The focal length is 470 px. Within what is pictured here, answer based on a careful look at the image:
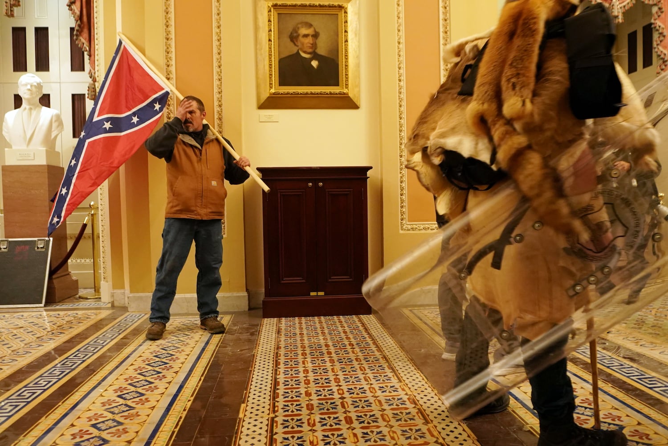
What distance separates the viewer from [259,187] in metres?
4.14

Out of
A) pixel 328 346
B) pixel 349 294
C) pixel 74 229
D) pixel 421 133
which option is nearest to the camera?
pixel 421 133

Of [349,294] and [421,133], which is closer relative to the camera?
[421,133]

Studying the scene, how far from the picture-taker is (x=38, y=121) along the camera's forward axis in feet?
15.2

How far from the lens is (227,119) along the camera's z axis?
13.0 feet

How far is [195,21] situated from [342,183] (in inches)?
72.3

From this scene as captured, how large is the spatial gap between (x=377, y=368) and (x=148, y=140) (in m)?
2.03

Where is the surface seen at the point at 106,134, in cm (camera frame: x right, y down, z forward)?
(-177, -69, 363)

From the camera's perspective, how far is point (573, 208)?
3.47 feet

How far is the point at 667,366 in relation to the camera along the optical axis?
7.16 feet

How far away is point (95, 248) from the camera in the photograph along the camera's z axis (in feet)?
15.4

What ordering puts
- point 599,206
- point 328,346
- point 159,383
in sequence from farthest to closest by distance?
point 328,346 > point 159,383 > point 599,206

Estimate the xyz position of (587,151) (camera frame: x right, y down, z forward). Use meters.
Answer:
(0.58, -0.16, 1.06)

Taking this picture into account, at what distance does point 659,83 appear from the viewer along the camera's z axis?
1125 millimetres

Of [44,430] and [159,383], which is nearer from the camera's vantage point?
[44,430]

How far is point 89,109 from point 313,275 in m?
3.22

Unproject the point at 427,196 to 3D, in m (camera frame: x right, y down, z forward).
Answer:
(0.83, -0.23, 4.13)

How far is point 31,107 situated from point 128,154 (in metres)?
1.86

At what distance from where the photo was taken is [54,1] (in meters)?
5.49

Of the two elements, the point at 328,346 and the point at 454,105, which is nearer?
the point at 454,105

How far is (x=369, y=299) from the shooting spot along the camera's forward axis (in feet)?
4.63

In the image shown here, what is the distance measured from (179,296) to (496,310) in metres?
3.19

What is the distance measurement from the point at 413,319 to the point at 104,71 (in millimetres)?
4045
